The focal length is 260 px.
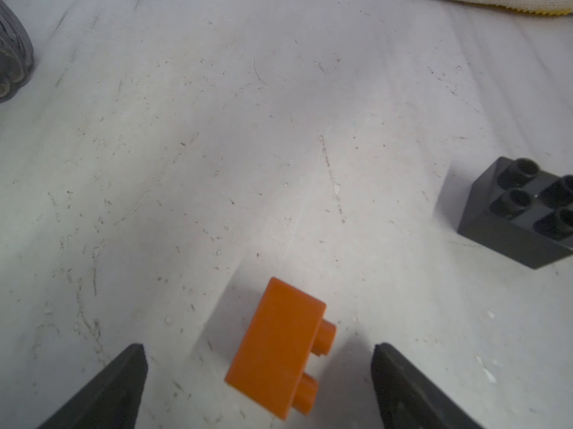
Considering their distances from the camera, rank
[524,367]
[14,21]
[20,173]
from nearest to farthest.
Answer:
[524,367], [20,173], [14,21]

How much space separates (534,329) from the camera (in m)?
0.110

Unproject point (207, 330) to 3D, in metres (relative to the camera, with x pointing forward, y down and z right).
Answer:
(0.106, 0.046, -0.034)

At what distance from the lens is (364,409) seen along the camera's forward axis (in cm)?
9.6

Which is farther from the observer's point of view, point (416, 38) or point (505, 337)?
point (416, 38)

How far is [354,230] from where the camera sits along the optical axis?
5.01 inches

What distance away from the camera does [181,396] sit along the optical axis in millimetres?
95

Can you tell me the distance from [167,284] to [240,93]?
125 millimetres

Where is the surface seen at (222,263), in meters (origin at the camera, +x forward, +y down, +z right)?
(0.119, 0.022, -0.031)

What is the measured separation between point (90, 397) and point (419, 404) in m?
0.088

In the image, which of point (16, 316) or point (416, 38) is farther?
point (416, 38)

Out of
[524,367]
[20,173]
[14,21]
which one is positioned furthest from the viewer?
[14,21]

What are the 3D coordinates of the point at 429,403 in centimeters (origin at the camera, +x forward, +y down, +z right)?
(7.1, 4.6, 3.7)

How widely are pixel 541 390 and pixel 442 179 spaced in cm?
8.6

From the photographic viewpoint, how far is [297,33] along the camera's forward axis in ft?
0.667

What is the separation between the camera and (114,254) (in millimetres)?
120

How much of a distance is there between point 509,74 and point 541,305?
0.139 metres

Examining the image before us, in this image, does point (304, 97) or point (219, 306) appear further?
point (304, 97)

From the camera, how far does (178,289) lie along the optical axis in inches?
4.44

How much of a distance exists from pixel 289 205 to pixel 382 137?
0.068 metres

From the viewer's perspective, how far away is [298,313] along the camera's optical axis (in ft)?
0.264

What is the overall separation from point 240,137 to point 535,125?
16.7cm

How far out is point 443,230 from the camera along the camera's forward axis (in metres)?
0.128
